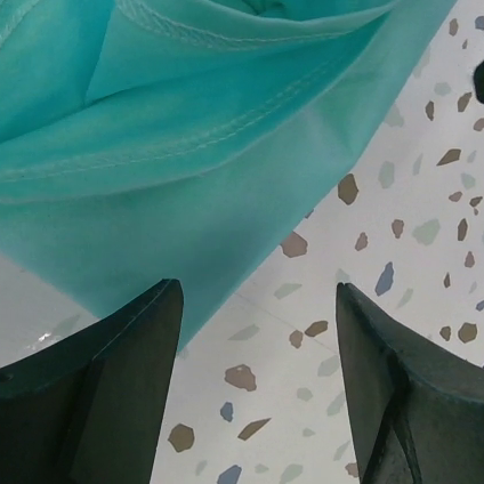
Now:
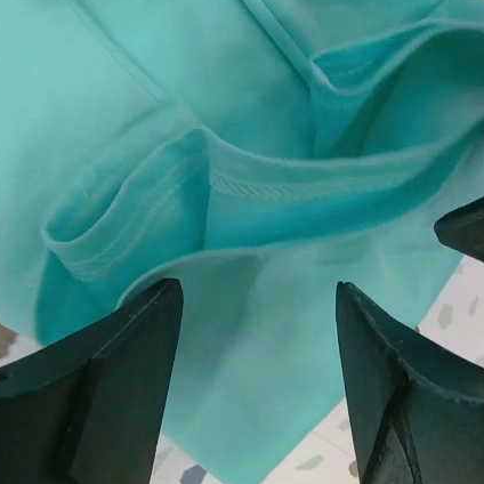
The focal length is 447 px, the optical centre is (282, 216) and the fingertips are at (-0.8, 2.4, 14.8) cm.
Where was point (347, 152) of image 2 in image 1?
out of view
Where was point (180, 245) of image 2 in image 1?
[59, 64]
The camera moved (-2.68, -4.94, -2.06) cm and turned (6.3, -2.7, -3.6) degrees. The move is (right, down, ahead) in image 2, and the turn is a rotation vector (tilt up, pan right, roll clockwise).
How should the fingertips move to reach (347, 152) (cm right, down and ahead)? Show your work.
Match in image 1: out of view, so can't triangulate
Depth ≈ 19.3 cm
Right of the camera = (x - centre x) * depth / focal length = (347 - 282) * 19.3 / 447 = 2.8 cm
Down from the camera = (y - centre y) * depth / focal length = (152 - 216) * 19.3 / 447 = -2.8 cm
Offset = (right, down, depth) - fingertips = (2.8, -2.8, 19.3) - (-0.8, 2.4, 14.8) = (3.6, -5.2, 4.5) cm
Would closing now pinch that exact spot? no
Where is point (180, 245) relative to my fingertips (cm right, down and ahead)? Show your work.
Match in image 1: (59, 64)
Lens distortion: small
Corrected for the turn = (59, 64) rotated by (-6.3, 2.7, 3.6) degrees = (99, 107)
Disparity in y = 107 - 245 = -138 px
Pixels from centre = 107 - 216 = -109 px
Depth = (focal length * move down - pixels from centre * move ahead) / disparity = (447 * (-4.94) - (-109) * (-2.06)) / (-138) = (-2208.18 - 224.54) / (-138) = -2432.72 / (-138) = 17.6 cm
Right of the camera = (x - centre x) * depth / focal length = (180 - 282) * 17.6 / 447 = -4.0 cm
Down from the camera = (y - centre y) * depth / focal length = (245 - 216) * 17.6 / 447 = 1.1 cm
Offset = (right, down, depth) - fingertips = (-4.0, 1.1, 17.6) - (-0.8, 2.4, 14.8) = (-3.2, -1.3, 2.8) cm
Would closing now pinch that exact spot? no
